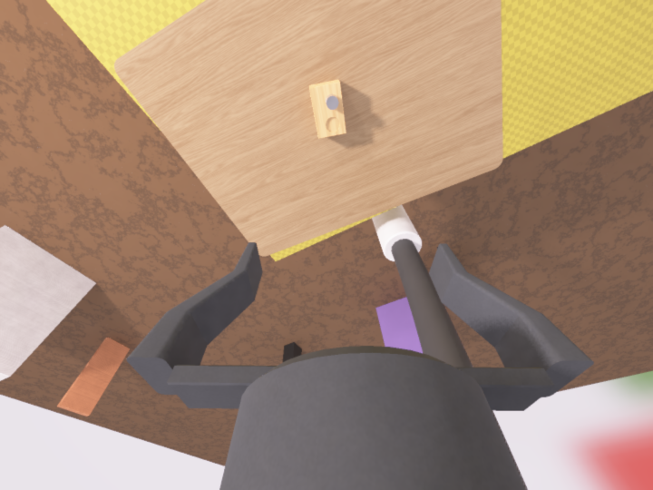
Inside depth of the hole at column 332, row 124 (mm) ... 4 mm
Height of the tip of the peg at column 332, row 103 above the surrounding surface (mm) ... 20 mm
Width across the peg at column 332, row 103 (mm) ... 19 mm
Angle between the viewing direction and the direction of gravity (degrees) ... 37°
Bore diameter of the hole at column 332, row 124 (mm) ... 23 mm
